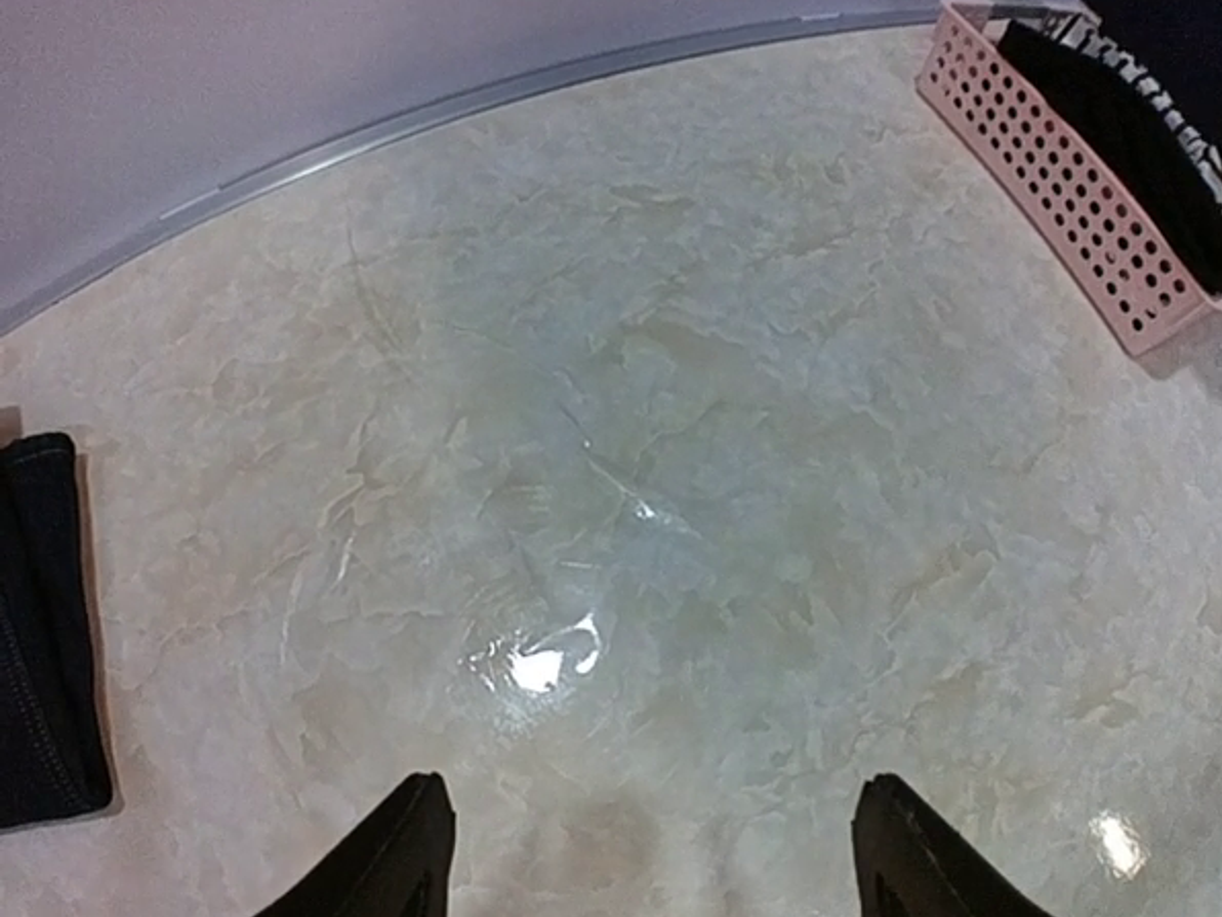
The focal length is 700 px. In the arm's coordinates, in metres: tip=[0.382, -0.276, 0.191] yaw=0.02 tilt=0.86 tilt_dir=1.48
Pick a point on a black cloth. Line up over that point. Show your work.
Black cloth: at (1218, 245)
Going straight down, the gripper lands at: (594, 773)
Offset right in the picture ≈ 0.342 m
Offset up in the picture ≈ 0.247 m
Picture right, in the arm's axes = (cos(yaw), sin(yaw)) = (cos(0.02), sin(0.02)) = (1.000, 0.020)
Picture up, in the arm's axes = (-sin(yaw), cos(yaw)) = (-0.020, 1.000)
Move = offset right · picture right + offset up · picture up = 0.342 · (1.000, 0.020) + 0.247 · (-0.020, 1.000) = (0.337, 0.254) m
New position = tip + move = (0.382, -0.276) + (0.337, 0.254) = (0.719, -0.022) m
Length of the move = √(0.337² + 0.254²) = 0.422 m
Lined up before moving (within 0.02 m)? 0.422 ≥ 0.02, so no
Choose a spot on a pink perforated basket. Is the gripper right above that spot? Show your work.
Pink perforated basket: at (1104, 238)
Going straight down, the gripper lands at: (594, 773)
Offset right in the picture ≈ 0.309 m
Offset up in the picture ≈ 0.291 m
Picture right, in the arm's axes = (cos(yaw), sin(yaw)) = (cos(0.02), sin(0.02)) = (1.000, 0.020)
Picture up, in the arm's axes = (-sin(yaw), cos(yaw)) = (-0.020, 1.000)
Move = offset right · picture right + offset up · picture up = 0.309 · (1.000, 0.020) + 0.291 · (-0.020, 1.000) = (0.303, 0.297) m
New position = tip + move = (0.382, -0.276) + (0.303, 0.297) = (0.685, 0.021) m
Length of the move = √(0.303² + 0.297²) = 0.424 m
Lined up (within 0.02 m)? 0.424 ≥ 0.02, so no
